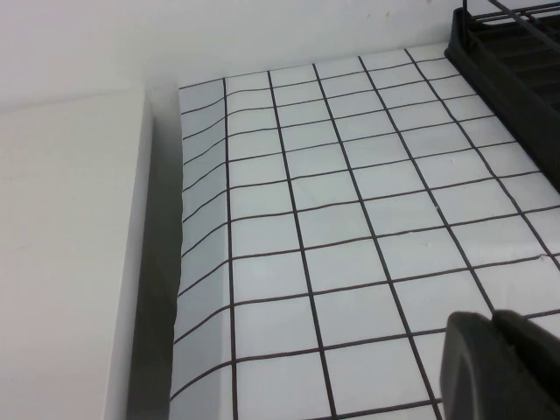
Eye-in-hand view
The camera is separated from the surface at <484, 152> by 0.424 m.
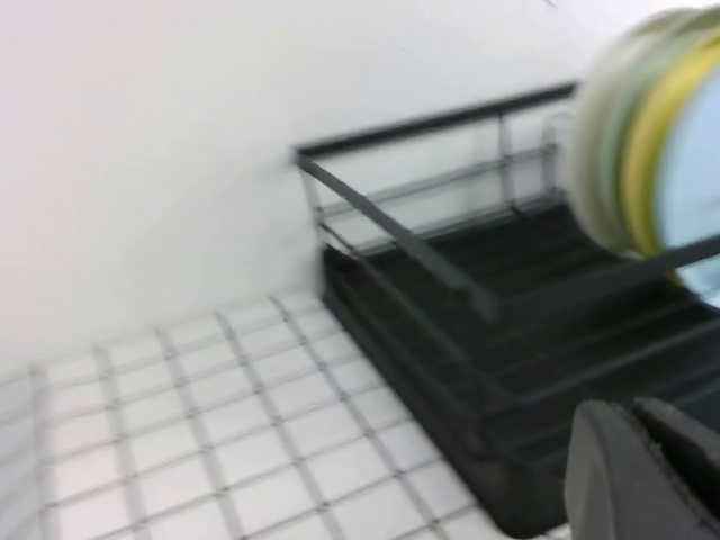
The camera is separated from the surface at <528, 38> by 0.641 m.
